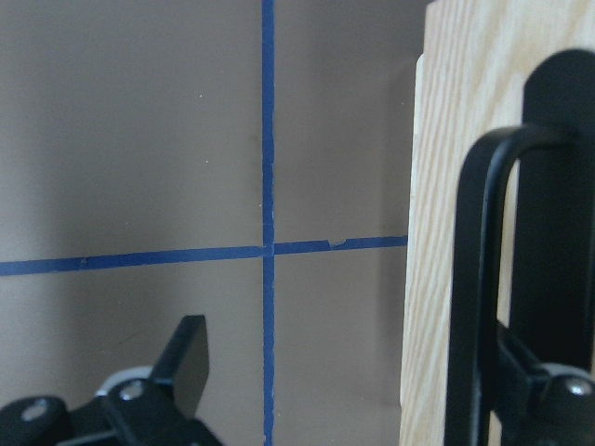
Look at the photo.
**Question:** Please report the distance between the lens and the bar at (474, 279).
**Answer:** 4.8 inches.

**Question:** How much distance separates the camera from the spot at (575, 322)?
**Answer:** 5.3 inches.

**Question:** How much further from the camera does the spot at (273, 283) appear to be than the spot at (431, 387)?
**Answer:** 4.3 inches.

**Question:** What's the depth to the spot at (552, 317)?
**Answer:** 5.6 inches.

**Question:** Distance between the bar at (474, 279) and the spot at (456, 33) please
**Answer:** 6.3 inches.

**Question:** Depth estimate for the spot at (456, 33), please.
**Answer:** 8.9 inches.

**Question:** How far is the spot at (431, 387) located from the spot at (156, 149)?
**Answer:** 9.8 inches.

